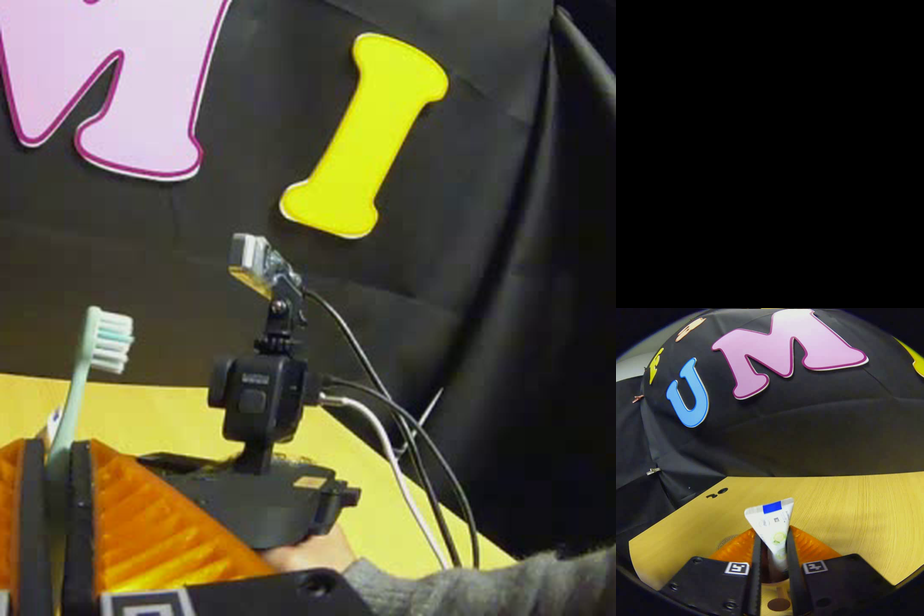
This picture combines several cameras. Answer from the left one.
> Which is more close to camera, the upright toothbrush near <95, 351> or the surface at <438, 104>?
the upright toothbrush near <95, 351>
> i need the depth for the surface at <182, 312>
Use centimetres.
approximately 67.7 cm
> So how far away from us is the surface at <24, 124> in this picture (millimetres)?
approximately 441 mm
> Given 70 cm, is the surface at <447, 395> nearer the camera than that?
no
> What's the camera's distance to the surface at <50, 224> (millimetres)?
approximately 517 mm
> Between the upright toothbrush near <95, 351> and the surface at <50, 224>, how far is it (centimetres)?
approximately 42.8 cm
